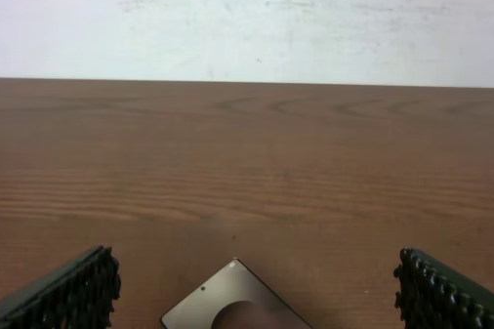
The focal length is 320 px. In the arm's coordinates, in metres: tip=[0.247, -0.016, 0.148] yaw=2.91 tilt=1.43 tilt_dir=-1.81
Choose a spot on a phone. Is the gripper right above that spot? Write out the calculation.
Phone: at (233, 303)
Where the gripper would land: below the image
Offset right in the image ≈ -0.016 m
Offset up in the image ≈ 0.074 m
Image right, in the arm's axes = (cos(yaw), sin(yaw)) = (cos(2.91), sin(2.91)) = (-0.973, 0.230)
Image up, in the arm's axes = (-sin(yaw), cos(yaw)) = (-0.230, -0.973)
Move = offset right × image right + offset up × image up = -0.016 × (-0.973, 0.230) + 0.074 × (-0.230, -0.973) = (-0.001, -0.076) m
New position = tip + move = (0.247, -0.016) + (-0.001, -0.076) = (0.246, -0.092) m
Length of the move = √((-0.001)² + (-0.076)²) = 0.076 m
Lined up (within 0.02 m)? 0.076 ≥ 0.02, so no
